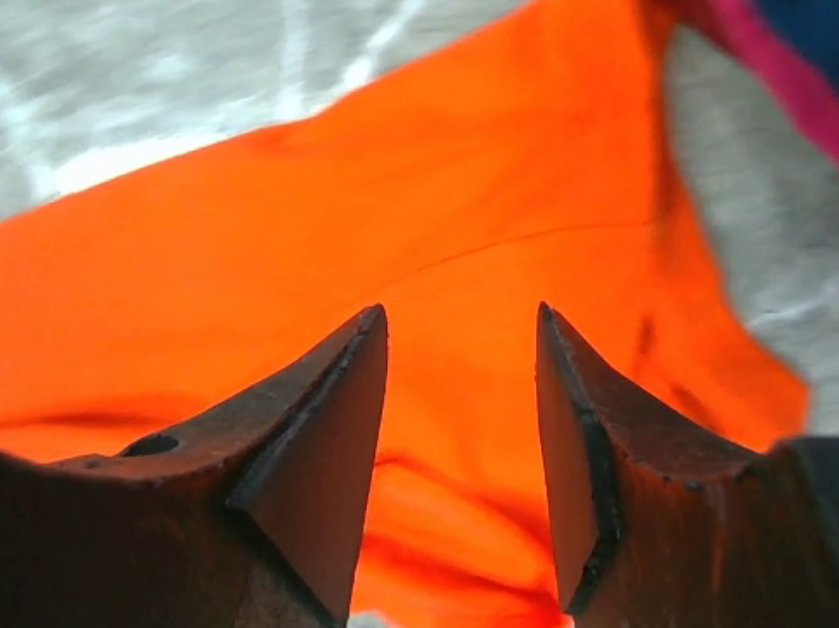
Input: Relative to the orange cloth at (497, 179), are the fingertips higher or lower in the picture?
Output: lower
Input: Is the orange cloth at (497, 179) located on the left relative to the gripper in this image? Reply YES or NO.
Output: NO
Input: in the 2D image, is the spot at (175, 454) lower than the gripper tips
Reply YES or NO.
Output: YES
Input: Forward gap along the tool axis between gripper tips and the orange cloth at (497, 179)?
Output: 4.2 in
